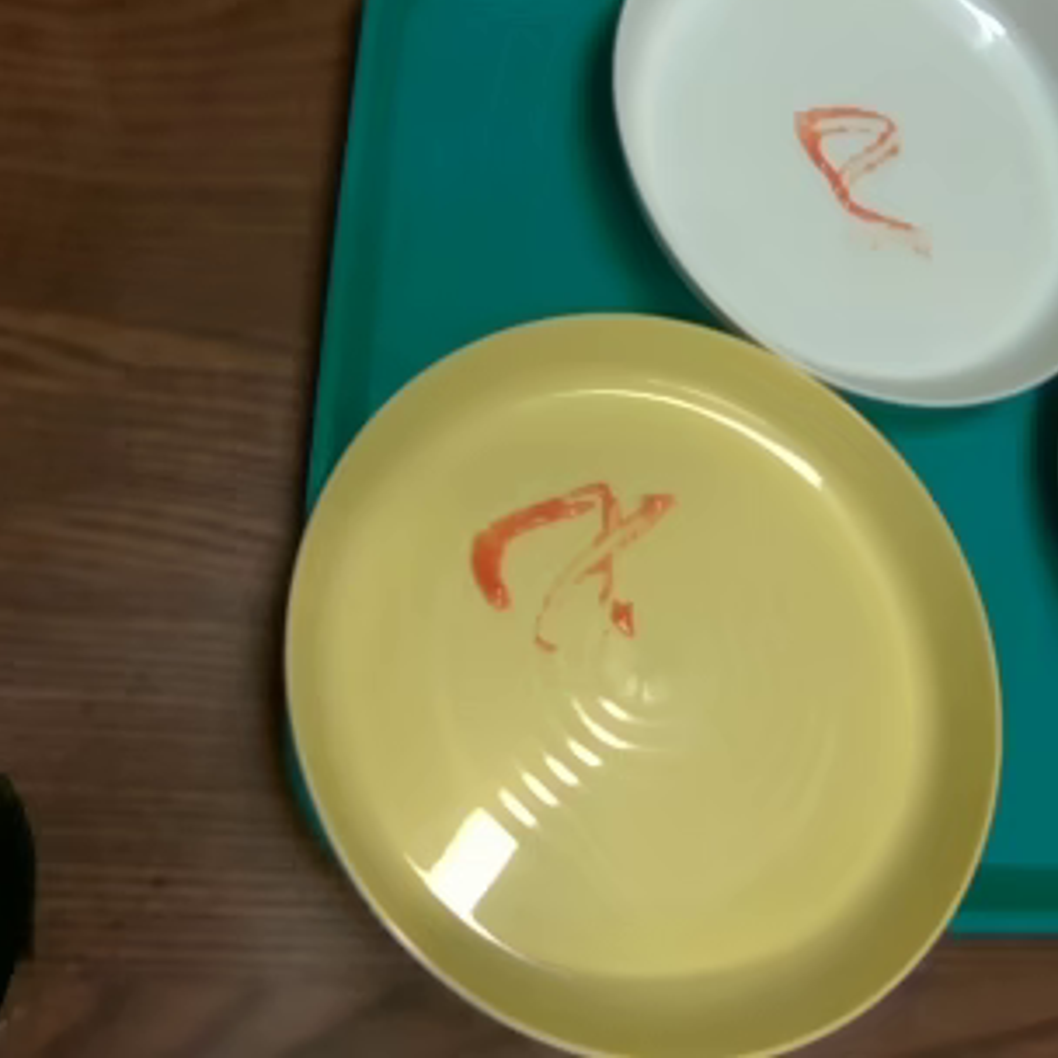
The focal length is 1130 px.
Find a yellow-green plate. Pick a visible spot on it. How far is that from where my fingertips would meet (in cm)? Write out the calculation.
Where the fingertips would meet: pixel (562, 834), depth ≈ 9.5 cm
Yellow-green plate: pixel (645, 662), depth ≈ 29.4 cm
Forward = object depth − fingertip depth = 29.4 − 9.5 = 19.9 cm
Right of the fingertips ≈ 2.0 cm
Down from the fingertips ≈ 2.6 cm
Distance = √(forward² + right² + down²) = √(19.9² + 2.0² + 2.6²) = 20.2 cm
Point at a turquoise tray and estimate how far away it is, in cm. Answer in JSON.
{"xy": [488, 241], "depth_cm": 33.5}
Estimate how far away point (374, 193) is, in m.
0.324
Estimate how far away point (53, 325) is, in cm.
29.4
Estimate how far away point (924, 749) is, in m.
0.299
